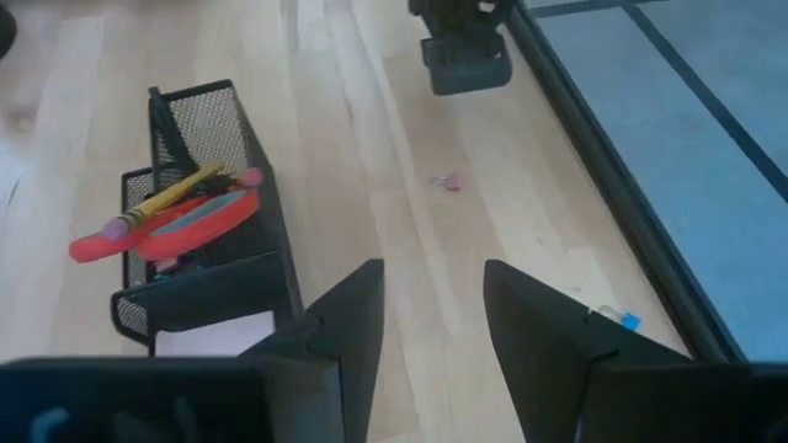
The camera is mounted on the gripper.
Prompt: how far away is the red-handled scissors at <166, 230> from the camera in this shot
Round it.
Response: 6 in.

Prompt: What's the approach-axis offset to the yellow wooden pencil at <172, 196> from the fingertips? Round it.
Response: 3 in.

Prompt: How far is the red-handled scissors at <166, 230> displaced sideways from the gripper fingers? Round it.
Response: 4 in to the left.

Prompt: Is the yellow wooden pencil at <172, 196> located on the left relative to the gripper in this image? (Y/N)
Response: Y.

